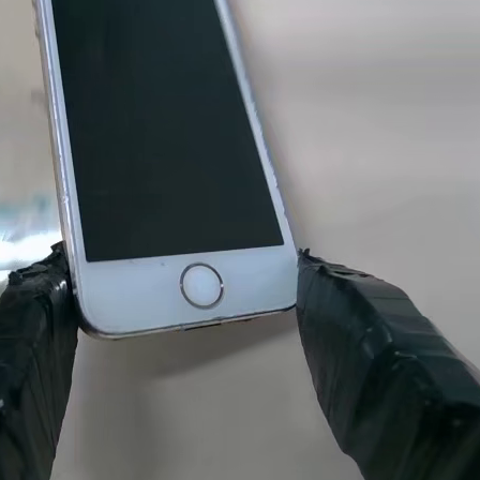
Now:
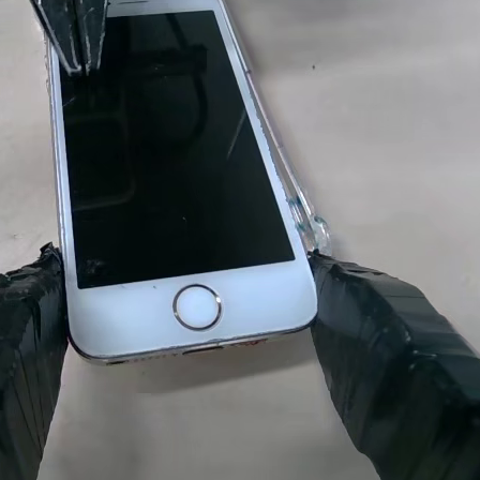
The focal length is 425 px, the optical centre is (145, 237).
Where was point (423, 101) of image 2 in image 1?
[305, 78]
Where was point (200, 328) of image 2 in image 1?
moved
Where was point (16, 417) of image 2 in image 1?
on the gripper
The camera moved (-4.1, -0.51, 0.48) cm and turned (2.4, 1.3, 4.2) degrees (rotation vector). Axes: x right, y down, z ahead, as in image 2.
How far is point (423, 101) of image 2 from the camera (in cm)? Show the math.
Match in image 1: (305, 78)
Lens distortion: small
With the camera's turn undone = (305, 78) rotated by (-2.4, -1.3, -4.2) degrees = (281, 89)
Disparity in x = 281 - 423 = -142 px
Pixels from centre = 281 - 145 = 136 px
Depth = (focal length * move right - pixels from centre * move ahead) / disparity = (425 * (-4.1) - 136 * 0.48) / (-142) = (-1742.5 - 65.28) / (-142) = -1807.78 / (-142) = 12.7 cm
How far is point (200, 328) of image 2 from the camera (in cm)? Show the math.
Match in image 1: it moved, so can't triangulate
Depth by eye ≈ 9.2 cm
